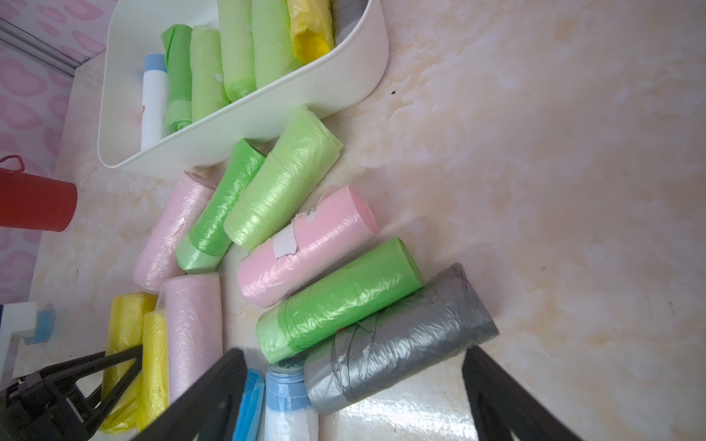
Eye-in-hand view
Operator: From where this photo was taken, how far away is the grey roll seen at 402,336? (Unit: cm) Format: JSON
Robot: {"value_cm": 17.3}
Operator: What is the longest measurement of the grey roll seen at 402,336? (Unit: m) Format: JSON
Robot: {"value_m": 0.143}
